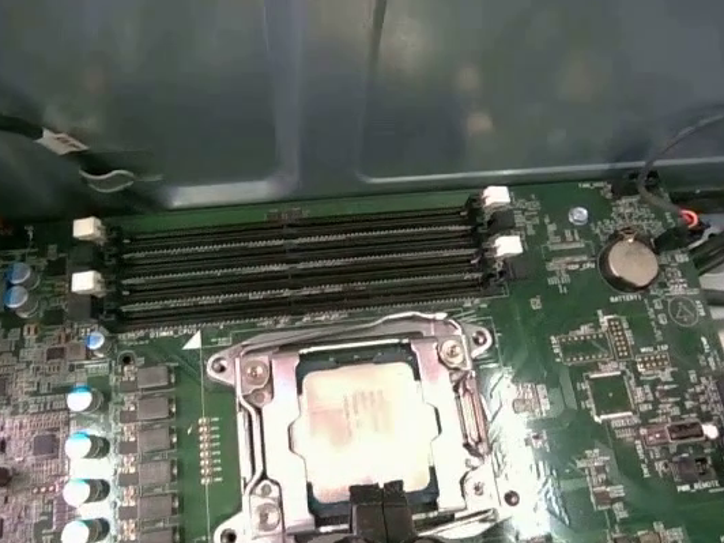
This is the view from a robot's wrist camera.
Q1. Say whether pixel (70, 230) sits closer to the lens than pixel (46, 138) does. Reply YES or NO.
A1. NO

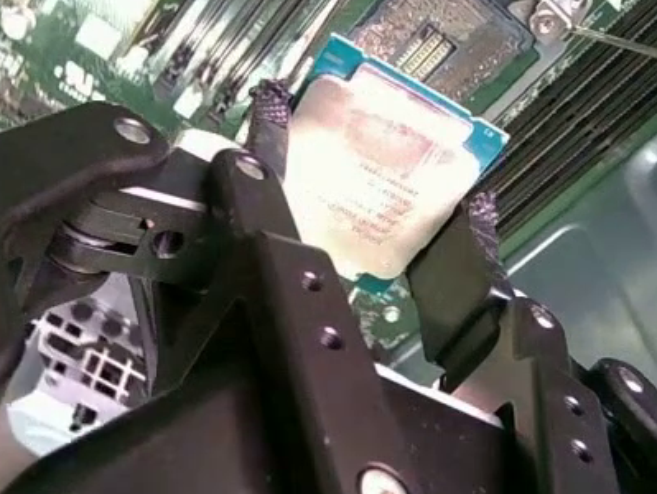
Q2. Say whether pixel (511, 17) sits closer to the lens than pixel (387, 344) does. Reply YES or NO.
A2. YES

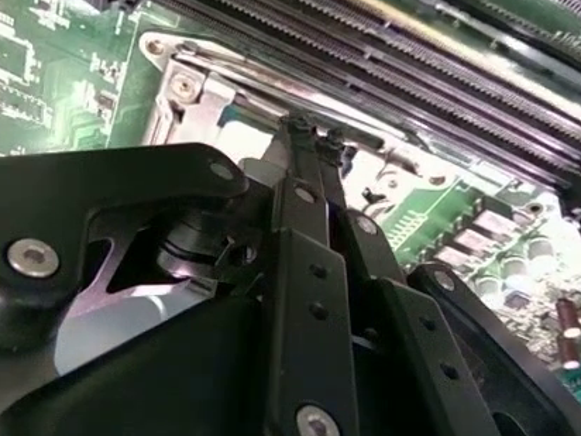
Q3. Say whether pixel (423, 215) sits closer to the lens than pixel (240, 185) does. Reply YES or NO.
A3. NO

